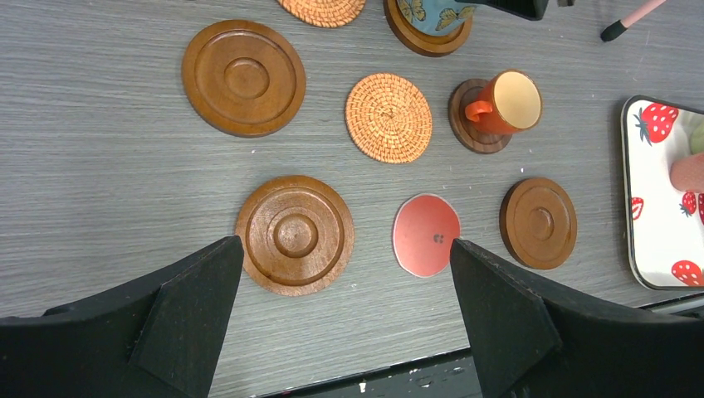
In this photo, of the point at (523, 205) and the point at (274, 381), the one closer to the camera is the point at (274, 381).
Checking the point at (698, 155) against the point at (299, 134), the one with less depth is the point at (299, 134).
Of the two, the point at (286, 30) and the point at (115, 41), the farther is the point at (286, 30).
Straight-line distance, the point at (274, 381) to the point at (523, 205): 32.5 cm.
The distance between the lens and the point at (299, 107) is 34.1 cm.
